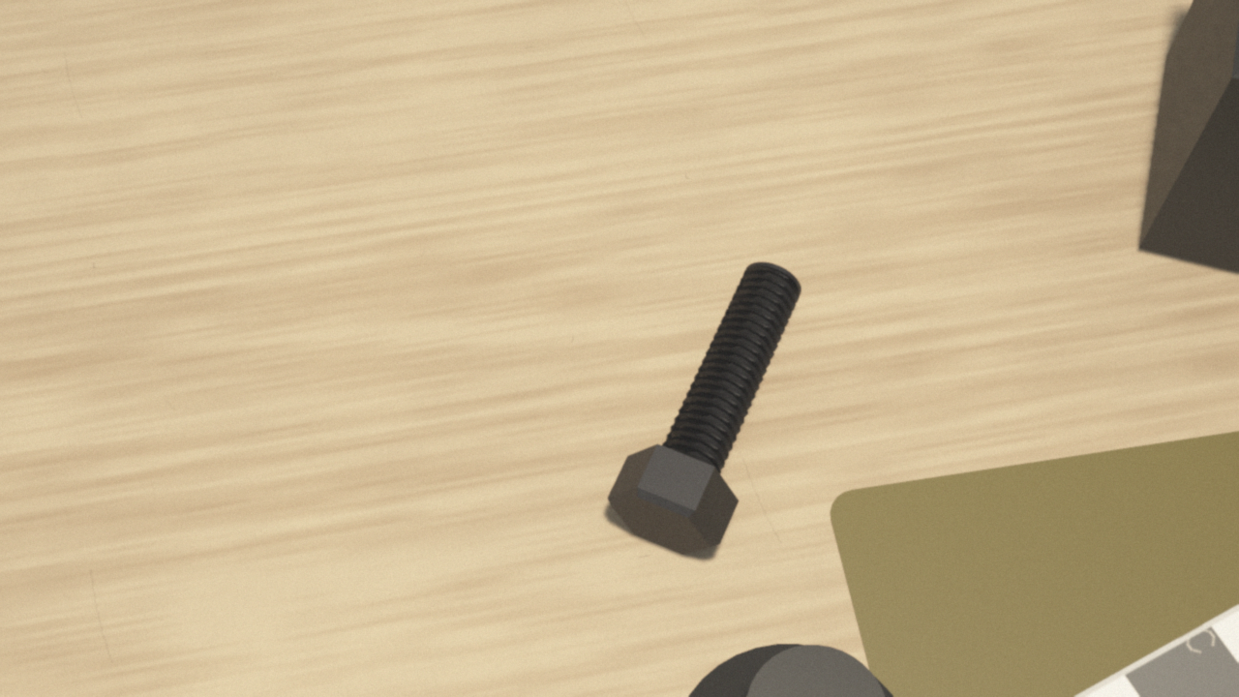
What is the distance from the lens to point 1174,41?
59.1cm

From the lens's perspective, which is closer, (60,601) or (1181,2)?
(60,601)

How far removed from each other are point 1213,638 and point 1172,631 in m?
0.304

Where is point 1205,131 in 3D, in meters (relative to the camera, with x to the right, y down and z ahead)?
(0.176, -0.065, 0.503)

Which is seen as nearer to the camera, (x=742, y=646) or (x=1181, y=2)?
(x=742, y=646)

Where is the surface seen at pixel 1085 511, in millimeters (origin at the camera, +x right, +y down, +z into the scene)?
(143, 50, 513)

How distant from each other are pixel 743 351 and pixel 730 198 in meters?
0.077

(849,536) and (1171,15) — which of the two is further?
(1171,15)

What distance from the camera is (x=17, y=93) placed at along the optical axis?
1.907ft

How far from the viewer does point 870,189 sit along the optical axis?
0.571 m

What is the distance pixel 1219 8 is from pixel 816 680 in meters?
0.287

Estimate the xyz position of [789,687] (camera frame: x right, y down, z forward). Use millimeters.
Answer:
(36, 71, 352)

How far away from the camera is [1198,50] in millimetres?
541

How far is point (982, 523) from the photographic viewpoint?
51.0 centimetres

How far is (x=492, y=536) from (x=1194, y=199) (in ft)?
0.806

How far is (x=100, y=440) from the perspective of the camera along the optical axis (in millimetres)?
516

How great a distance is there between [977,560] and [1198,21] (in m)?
0.198

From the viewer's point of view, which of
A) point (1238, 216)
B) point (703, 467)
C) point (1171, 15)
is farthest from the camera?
point (1171, 15)

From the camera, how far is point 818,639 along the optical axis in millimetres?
491

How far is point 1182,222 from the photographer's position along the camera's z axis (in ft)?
1.777

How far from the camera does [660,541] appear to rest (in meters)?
0.499

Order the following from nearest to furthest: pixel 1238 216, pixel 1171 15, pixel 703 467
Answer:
pixel 703 467 → pixel 1238 216 → pixel 1171 15

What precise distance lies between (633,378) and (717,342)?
32 millimetres
